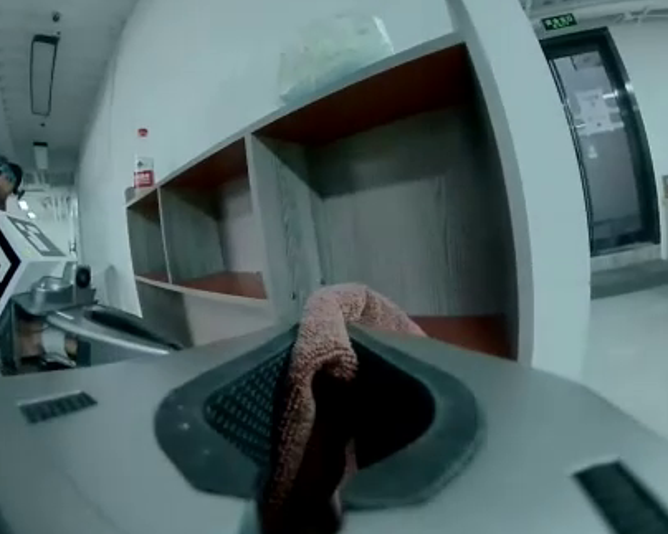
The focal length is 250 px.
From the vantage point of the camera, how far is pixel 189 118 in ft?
1.79

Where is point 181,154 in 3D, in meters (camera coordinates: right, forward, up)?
(-0.445, 0.594, 0.307)

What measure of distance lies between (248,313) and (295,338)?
49.9 centimetres

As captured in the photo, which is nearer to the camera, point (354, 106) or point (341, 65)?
point (341, 65)

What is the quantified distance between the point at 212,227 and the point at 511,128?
596mm

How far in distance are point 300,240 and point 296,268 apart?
1.52 inches

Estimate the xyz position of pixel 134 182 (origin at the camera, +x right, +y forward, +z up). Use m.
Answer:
(-0.615, 0.606, 0.230)

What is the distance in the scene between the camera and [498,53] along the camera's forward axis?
202 mm

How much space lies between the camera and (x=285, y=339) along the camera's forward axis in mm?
97

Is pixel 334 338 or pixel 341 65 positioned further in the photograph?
pixel 341 65

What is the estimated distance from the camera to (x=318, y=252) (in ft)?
1.23

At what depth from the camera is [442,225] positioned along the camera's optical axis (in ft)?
0.99

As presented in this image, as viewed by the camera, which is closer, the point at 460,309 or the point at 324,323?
the point at 324,323

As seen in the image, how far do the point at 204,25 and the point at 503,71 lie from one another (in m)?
0.80

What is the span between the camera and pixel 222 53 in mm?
436

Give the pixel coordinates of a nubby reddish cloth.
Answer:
(316, 392)

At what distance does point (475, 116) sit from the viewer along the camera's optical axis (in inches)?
9.49

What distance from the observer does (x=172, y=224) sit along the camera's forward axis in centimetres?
47.1
